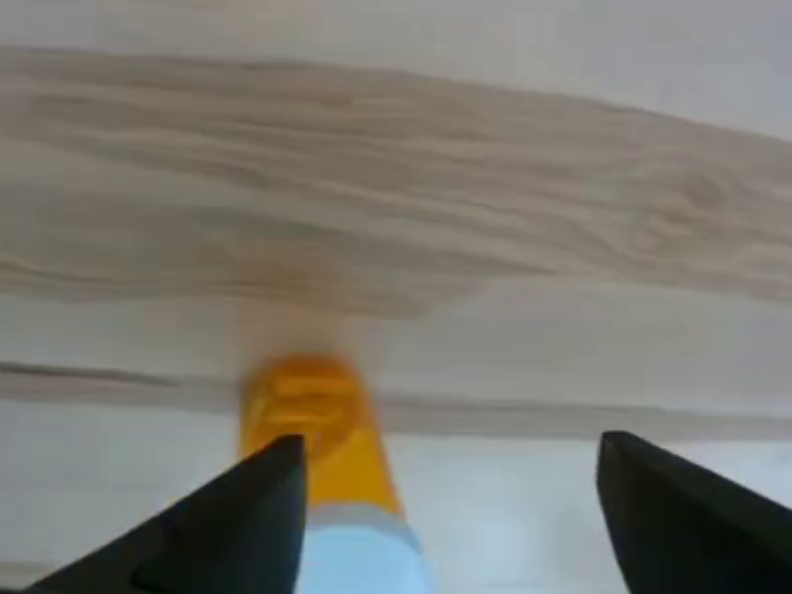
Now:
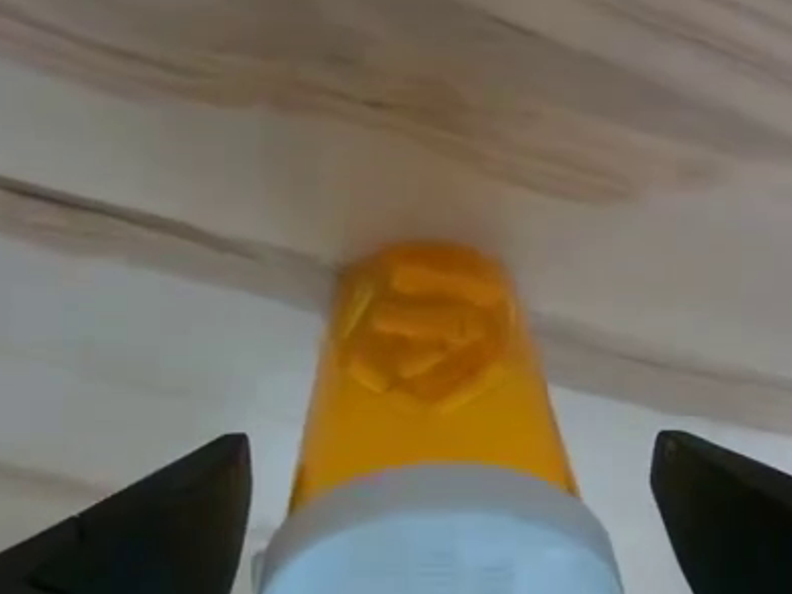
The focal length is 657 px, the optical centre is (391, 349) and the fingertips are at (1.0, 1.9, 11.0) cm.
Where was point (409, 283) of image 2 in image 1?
[288, 389]
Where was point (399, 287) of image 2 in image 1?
[282, 392]
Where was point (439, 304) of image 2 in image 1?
[311, 398]
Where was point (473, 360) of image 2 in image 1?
[339, 429]
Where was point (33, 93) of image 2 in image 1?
[17, 309]
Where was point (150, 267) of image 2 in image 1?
[105, 403]
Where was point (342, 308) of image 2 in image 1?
[247, 410]
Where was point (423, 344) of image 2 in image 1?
[305, 425]
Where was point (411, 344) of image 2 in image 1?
[297, 426]
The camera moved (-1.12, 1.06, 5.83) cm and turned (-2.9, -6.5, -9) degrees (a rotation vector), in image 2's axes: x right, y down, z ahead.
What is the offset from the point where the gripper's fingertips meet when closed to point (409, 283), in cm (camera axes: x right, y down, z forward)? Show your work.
In image 1: (288, 389)
Lens distortion: small
Without the rotation = (288, 389) rotated by (2.9, 6.5, 9) degrees = (361, 345)
Shift in y = 345 − 283 = 62 px
Pixels from centre = 345 − 349 = -4 px
Depth = (focal length × move down − pixels from centre × move ahead) / shift = (657 × 1.06 − (-4) × 5.83) / 62 = (696.42 − (-23.32)) / 62 = 719.74 / 62 = 11.6 cm
Right of the camera = (x − centre x) × depth / focal length = (409 − 391) × 11.6 / 657 = 0.3 cm
Down from the camera = (y − centre y) × depth / focal length = (283 − 349) × 11.6 / 657 = -1.2 cm
Offset = (right, down, depth) − fingertips = (0.3, -1.2, 11.6) − (1.0, 1.9, 11.0) = (-0.7, -3.1, 0.6) cm
Would the fingertips close on that exact spot? no
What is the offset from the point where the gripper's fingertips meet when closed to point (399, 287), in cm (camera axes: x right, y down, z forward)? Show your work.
In image 1: (282, 392)
Lens distortion: small
Without the rotation = (282, 392) rotated by (2.9, 6.5, 9) degrees = (355, 347)
Shift in y = 347 − 287 = 60 px
Pixels from centre = 347 − 349 = -2 px
Depth = (focal length × move down − pixels from centre × move ahead) / shift = (657 × 1.06 − (-2) × 5.83) / 60 = (696.42 − (-11.66)) / 60 = 708.08 / 60 = 11.8 cm
Right of the camera = (x − centre x) × depth / focal length = (399 − 391) × 11.8 / 657 = 0.1 cm
Down from the camera = (y − centre y) × depth / focal length = (287 − 349) × 11.8 / 657 = -1.1 cm
Offset = (right, down, depth) − fingertips = (0.1, -1.1, 11.8) − (1.0, 1.9, 11.0) = (-0.9, -3.0, 0.8) cm
Would the fingertips close on that exact spot? no
